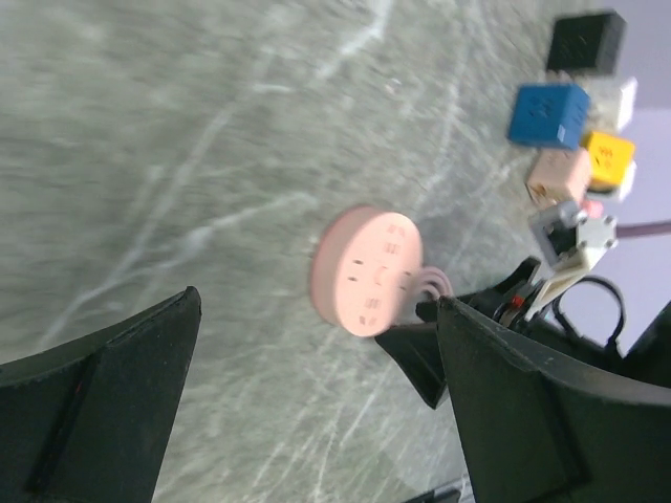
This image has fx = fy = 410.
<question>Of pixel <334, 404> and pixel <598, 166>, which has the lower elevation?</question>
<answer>pixel <334, 404></answer>
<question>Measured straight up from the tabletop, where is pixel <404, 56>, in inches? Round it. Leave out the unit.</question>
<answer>0</answer>
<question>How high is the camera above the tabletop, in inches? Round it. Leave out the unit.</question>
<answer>9</answer>
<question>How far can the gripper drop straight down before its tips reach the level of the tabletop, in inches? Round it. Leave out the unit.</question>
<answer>5</answer>
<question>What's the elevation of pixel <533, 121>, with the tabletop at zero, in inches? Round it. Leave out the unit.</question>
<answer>1</answer>
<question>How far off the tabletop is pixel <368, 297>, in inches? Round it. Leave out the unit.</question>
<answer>1</answer>
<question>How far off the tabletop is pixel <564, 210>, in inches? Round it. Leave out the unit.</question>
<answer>5</answer>
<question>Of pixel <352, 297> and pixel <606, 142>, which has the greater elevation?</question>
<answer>pixel <606, 142></answer>
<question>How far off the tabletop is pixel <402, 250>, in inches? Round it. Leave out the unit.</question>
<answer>1</answer>
